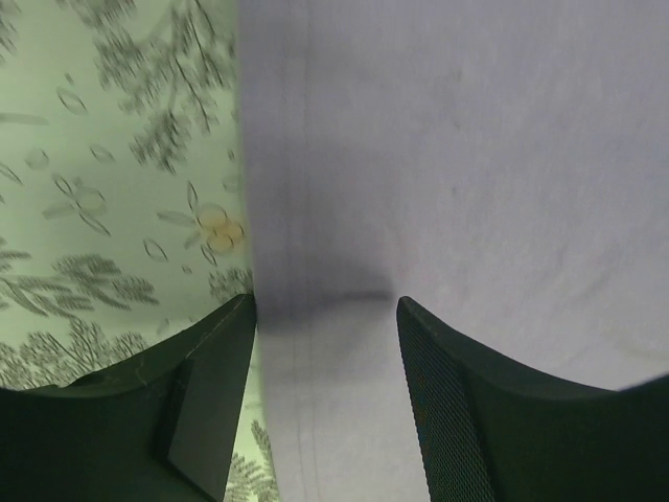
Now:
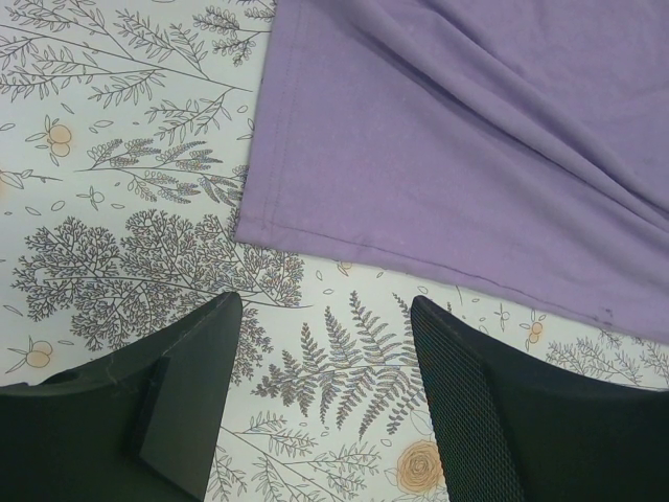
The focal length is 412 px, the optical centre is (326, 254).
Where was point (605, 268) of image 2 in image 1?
out of view
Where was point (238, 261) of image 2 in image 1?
hidden
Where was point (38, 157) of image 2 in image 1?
out of view
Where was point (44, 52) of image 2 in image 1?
out of view
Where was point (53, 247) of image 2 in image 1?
out of view
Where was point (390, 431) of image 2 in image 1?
out of view
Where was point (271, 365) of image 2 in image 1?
hidden
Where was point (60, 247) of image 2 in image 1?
out of view
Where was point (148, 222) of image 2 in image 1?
out of view
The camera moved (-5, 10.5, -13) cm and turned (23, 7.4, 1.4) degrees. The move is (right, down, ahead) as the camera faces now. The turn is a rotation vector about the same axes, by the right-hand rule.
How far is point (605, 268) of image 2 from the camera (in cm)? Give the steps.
Same point in image 1: out of view, so can't triangulate
Estimated depth ≈ 32.3 cm
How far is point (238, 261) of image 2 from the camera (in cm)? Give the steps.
Same point in image 1: hidden, so can't triangulate
Estimated depth ≈ 24.4 cm
